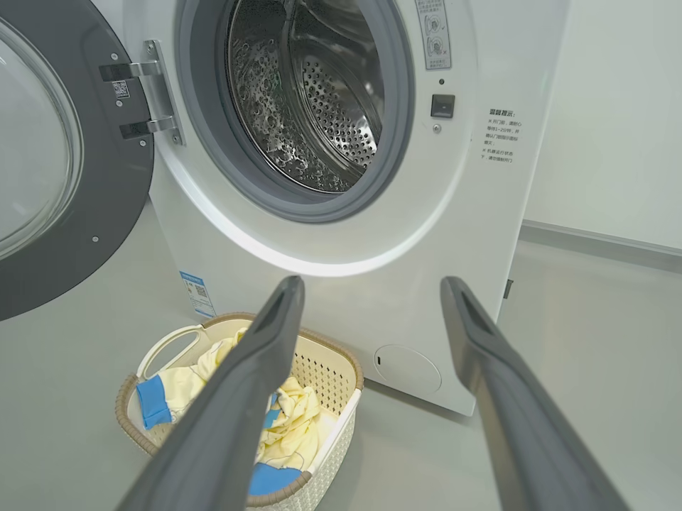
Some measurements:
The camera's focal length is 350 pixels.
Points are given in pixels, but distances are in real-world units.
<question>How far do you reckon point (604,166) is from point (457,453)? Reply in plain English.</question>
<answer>Roughly 74.0cm.</answer>
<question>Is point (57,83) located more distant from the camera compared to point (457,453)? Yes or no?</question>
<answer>no</answer>
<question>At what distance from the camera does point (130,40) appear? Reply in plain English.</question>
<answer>Roughly 46.7cm from the viewpoint.</answer>
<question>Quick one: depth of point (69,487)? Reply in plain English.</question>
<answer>It's roughly 47.9cm from the lens.</answer>
